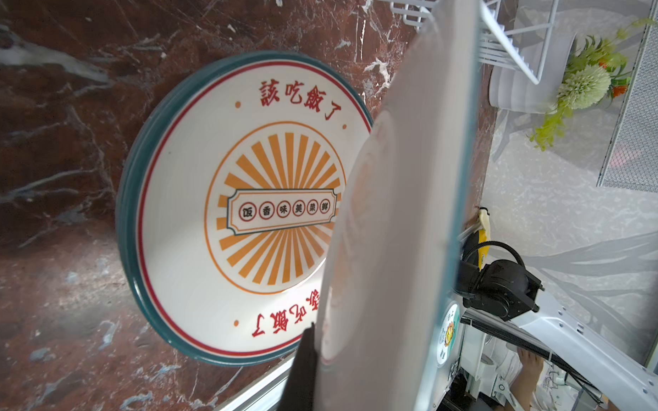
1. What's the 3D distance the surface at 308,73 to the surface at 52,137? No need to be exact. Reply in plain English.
Best guess: 0.13 metres.
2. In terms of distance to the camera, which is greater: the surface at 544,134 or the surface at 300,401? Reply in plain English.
The surface at 544,134.
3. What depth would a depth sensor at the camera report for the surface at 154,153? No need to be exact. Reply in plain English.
0.11 metres, roughly.
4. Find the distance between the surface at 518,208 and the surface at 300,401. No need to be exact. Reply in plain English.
About 0.79 metres apart.
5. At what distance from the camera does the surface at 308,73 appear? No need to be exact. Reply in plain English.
Somewhere near 0.16 metres.
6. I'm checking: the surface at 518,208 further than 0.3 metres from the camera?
Yes.
